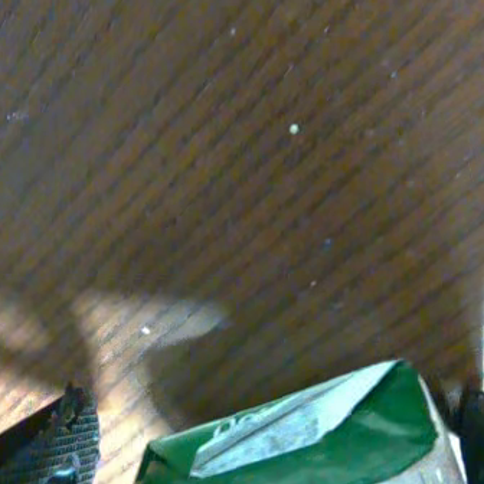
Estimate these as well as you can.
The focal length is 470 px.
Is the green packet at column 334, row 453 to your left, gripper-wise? nope
